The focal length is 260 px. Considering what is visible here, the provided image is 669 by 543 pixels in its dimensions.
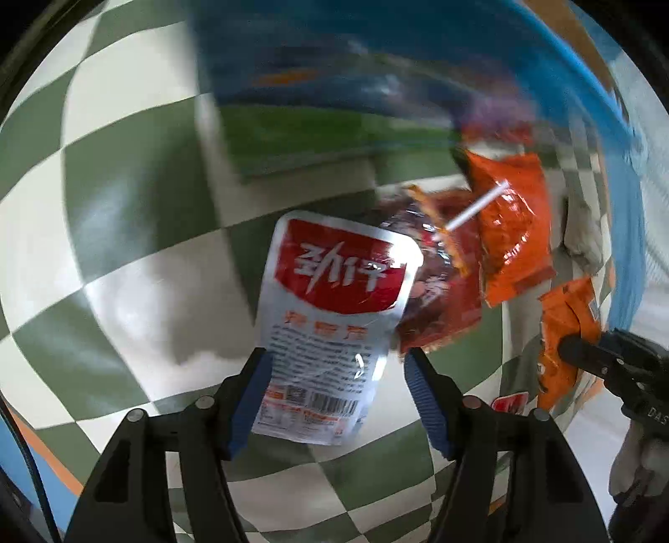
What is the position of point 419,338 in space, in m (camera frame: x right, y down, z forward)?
(0.044, 0.030, 0.132)

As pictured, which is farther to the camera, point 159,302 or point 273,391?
point 273,391

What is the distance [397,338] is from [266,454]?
10.9 cm

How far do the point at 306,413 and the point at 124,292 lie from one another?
0.113 meters

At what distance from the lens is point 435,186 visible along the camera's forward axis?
12.1 centimetres

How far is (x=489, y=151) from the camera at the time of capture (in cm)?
12.2

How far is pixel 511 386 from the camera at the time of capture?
16.8cm

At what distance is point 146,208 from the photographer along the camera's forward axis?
0.086 metres

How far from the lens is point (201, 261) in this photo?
0.321ft

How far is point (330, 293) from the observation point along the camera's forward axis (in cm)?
11.7

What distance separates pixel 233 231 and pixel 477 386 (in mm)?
184

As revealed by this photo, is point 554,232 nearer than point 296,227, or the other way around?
point 296,227

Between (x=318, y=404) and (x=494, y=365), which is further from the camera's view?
(x=494, y=365)

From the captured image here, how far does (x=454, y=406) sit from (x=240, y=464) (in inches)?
5.57

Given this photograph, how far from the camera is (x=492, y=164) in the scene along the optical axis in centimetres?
11.3

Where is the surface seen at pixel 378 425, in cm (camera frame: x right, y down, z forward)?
(2.6, 8.9, 14.2)

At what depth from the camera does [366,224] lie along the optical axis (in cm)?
11.5

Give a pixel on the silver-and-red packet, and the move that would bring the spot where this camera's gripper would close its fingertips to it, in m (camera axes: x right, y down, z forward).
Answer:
(330, 322), offset (-0.003, -0.017, -0.010)
